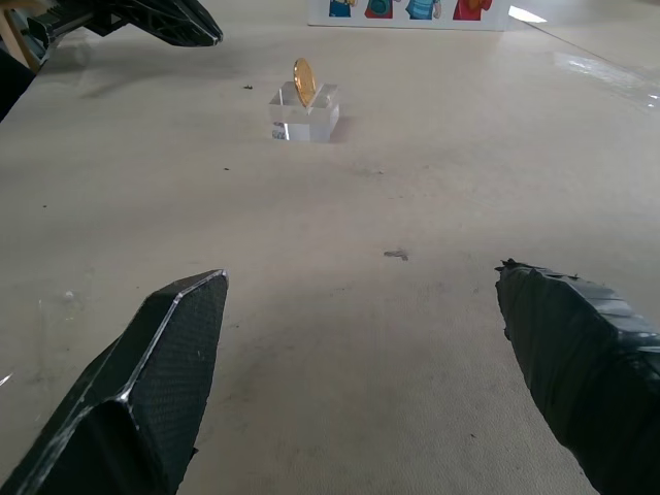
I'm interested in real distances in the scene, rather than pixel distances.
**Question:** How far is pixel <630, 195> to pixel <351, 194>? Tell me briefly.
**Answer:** Straight-line distance, pixel <630, 195> to pixel <351, 194>: 12.5 cm.

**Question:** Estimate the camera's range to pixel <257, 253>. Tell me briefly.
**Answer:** The range from the camera to pixel <257, 253> is 16.4 cm.

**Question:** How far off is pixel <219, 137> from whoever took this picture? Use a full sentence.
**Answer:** In this image, the depth of pixel <219, 137> is roughly 23.1 cm.

